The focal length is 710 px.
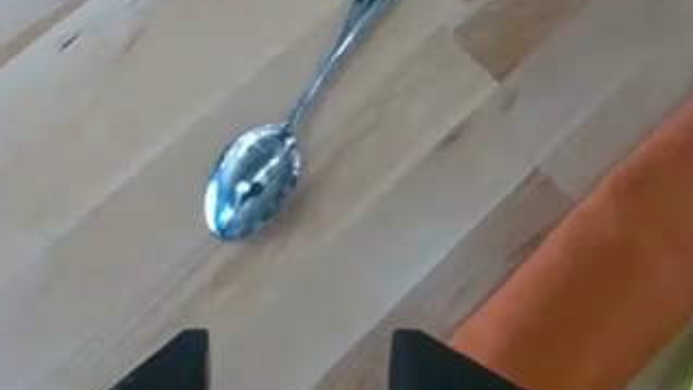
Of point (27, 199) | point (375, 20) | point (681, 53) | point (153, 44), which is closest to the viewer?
point (27, 199)

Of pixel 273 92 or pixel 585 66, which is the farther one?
pixel 585 66

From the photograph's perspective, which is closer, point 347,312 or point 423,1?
point 347,312

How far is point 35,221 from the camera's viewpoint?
32.8 centimetres

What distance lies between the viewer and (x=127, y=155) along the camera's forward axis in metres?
0.346

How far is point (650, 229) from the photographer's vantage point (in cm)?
37.1

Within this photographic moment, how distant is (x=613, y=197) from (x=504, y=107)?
0.072 m

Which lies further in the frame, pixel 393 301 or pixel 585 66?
pixel 585 66

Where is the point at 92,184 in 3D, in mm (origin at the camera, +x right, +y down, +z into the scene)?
(-126, -6, 339)

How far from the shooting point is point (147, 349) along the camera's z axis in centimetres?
32.3

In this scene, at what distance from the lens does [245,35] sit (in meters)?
0.377

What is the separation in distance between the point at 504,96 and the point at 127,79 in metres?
0.201

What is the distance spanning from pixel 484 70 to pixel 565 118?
50mm

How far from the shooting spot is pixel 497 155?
0.389 meters

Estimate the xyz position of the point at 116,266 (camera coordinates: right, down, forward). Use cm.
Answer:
(-11.2, 3.5, 33.1)

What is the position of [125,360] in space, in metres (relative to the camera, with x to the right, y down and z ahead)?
(-0.105, 0.078, 0.320)

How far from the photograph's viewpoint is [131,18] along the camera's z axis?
36.7cm

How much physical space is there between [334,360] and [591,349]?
4.74 inches

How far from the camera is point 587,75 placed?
41.3 centimetres

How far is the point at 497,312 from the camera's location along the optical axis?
344 mm

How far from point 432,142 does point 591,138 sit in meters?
0.088

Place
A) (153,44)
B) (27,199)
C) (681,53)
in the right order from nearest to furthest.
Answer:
(27,199) < (153,44) < (681,53)

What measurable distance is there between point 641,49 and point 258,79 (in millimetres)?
217
